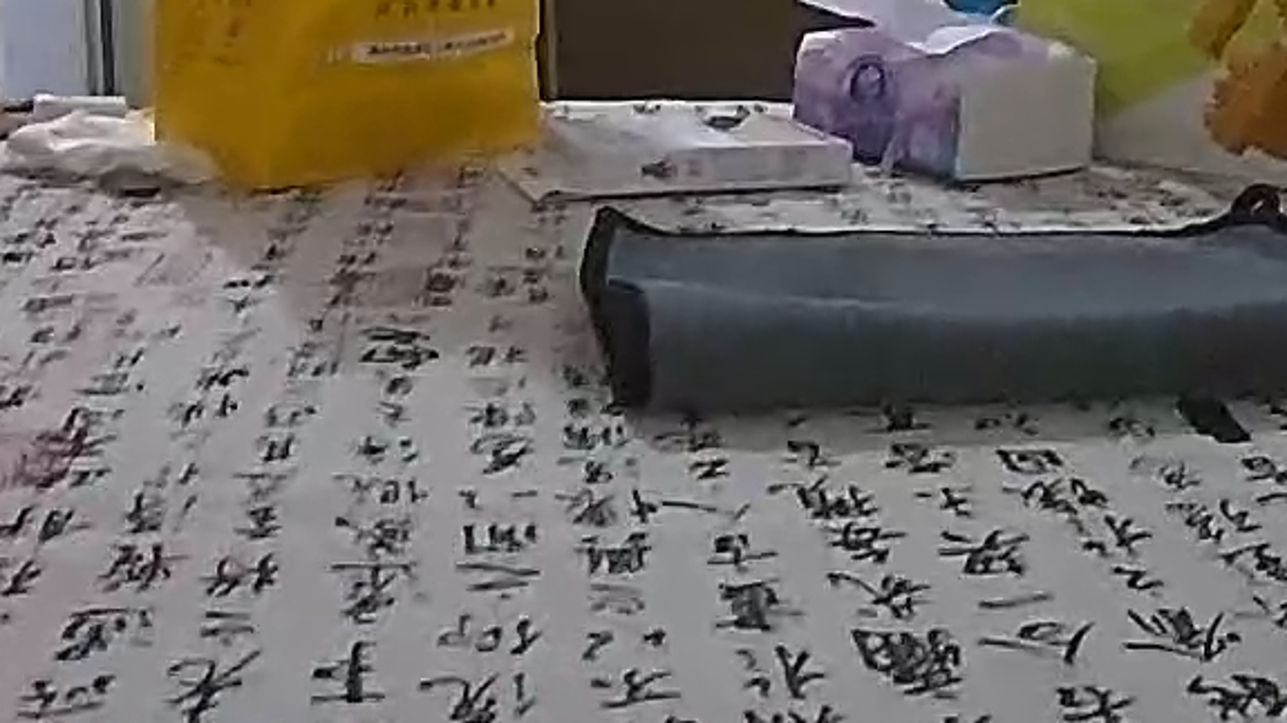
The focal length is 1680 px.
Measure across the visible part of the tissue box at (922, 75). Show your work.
True span: about 15.6 cm
Edges: (798, 52), (1093, 107)
Apparent span = sqrt((1093 - 798)^2 + (107 - 52)^2) = 300 px
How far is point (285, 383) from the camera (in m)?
0.496
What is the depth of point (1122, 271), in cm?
59.0
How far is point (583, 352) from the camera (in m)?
0.537
